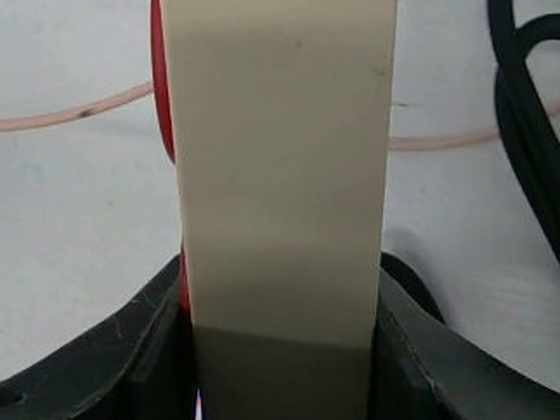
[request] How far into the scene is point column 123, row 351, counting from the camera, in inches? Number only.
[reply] 3.7
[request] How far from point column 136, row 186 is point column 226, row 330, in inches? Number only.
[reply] 7.3
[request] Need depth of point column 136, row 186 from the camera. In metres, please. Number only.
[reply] 0.278
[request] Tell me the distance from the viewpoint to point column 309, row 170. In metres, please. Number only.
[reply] 0.089
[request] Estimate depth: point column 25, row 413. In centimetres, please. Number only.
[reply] 6.8
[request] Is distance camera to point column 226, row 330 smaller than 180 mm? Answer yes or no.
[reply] yes
